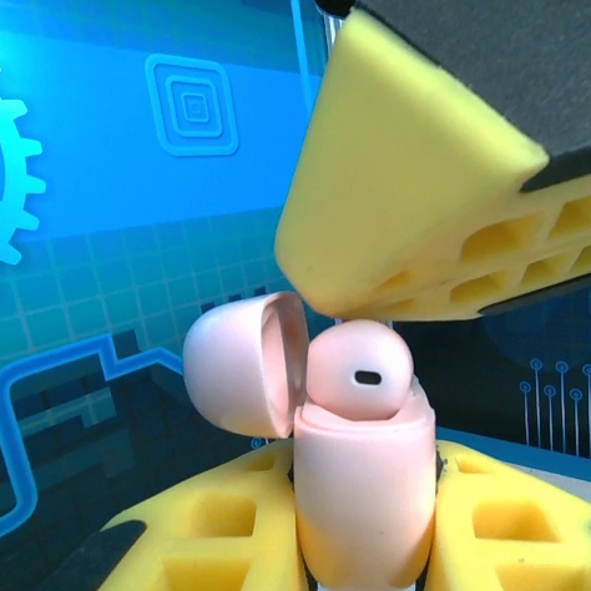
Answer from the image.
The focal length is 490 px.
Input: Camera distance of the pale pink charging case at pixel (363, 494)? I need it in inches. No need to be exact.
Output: 3 in
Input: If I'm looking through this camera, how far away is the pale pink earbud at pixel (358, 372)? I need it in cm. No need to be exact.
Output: 7 cm
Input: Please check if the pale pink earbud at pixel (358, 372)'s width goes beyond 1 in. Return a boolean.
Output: false
